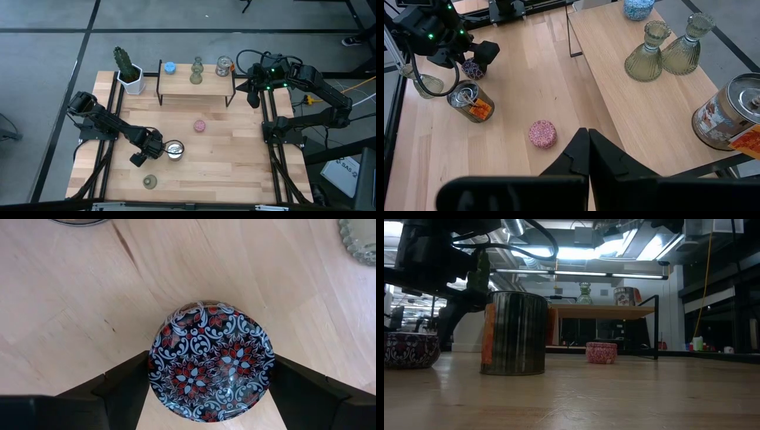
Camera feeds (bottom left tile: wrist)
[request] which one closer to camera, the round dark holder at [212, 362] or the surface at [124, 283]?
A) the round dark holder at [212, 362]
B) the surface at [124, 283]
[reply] A
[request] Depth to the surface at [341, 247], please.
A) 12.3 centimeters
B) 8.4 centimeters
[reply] A
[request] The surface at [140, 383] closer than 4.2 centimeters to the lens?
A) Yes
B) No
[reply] B
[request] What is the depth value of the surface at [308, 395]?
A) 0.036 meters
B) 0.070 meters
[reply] B
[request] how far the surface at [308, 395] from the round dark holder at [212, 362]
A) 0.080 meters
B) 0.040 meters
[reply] B
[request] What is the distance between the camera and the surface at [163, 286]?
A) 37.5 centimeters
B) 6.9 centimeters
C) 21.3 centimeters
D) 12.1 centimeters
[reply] D
